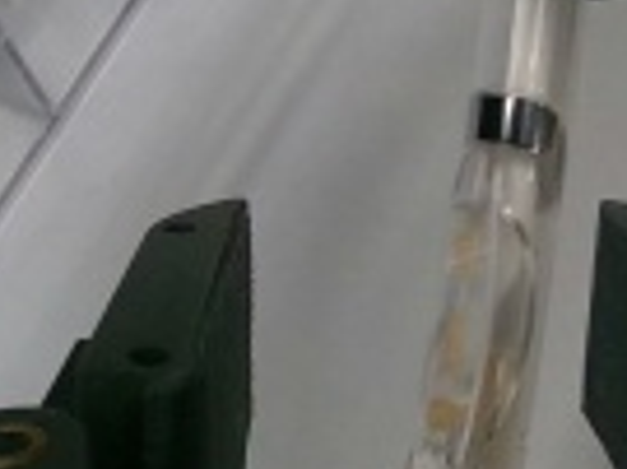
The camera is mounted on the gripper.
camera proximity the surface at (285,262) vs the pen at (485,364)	the pen at (485,364)
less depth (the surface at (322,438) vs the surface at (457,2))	the surface at (322,438)
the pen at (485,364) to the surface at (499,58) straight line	3 cm
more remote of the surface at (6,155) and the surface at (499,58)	the surface at (6,155)
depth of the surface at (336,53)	22 cm
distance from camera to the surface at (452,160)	21 cm
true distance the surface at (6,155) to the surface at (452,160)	9 cm
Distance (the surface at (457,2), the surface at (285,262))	7 cm
